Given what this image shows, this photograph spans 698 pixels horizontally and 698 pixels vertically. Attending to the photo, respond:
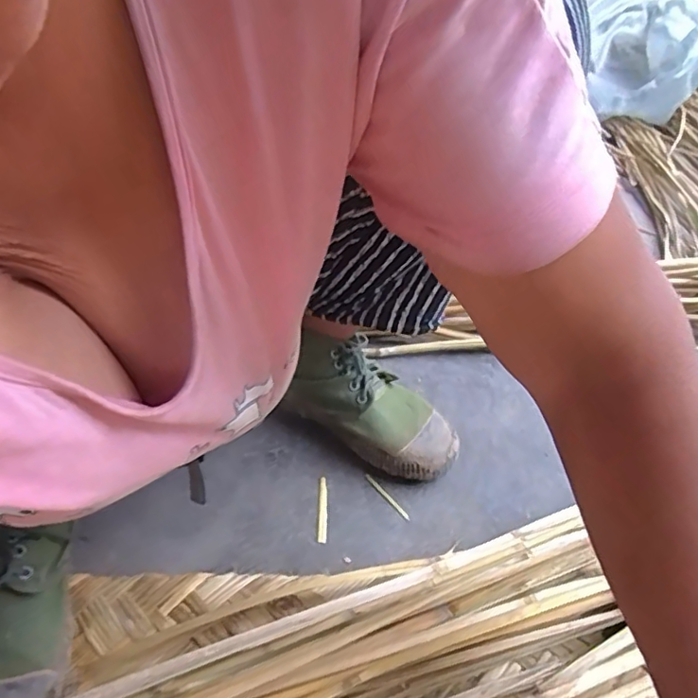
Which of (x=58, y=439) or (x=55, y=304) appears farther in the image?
(x=55, y=304)

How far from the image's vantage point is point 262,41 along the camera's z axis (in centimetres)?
17.4

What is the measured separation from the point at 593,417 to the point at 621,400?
0.017 m

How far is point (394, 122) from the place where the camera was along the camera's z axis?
194 millimetres

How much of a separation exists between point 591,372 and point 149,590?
39.0cm

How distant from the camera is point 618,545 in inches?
10.20

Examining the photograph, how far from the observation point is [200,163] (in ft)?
0.677

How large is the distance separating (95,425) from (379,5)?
0.191 metres

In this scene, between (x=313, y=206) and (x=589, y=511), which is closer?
(x=313, y=206)

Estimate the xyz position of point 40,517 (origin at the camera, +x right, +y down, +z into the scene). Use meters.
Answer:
(-0.139, 0.076, 0.251)

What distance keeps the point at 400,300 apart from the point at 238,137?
278 mm

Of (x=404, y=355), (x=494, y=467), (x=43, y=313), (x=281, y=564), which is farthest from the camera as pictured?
(x=404, y=355)

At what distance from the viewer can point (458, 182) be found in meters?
0.198

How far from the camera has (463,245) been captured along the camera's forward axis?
0.732 ft

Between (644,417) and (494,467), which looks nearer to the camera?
(644,417)

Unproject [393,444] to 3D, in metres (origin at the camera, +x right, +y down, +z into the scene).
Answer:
(0.043, 0.091, 0.533)

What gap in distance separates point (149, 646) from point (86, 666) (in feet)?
0.152

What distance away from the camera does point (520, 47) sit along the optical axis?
0.174 metres

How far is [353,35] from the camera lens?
0.171 meters

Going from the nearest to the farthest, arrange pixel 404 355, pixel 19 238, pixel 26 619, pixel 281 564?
pixel 19 238, pixel 26 619, pixel 281 564, pixel 404 355

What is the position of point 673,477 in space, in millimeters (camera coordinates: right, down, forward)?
(135, 53, 232)

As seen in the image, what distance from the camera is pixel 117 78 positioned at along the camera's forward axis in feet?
0.578

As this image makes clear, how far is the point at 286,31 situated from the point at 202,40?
0.087 ft
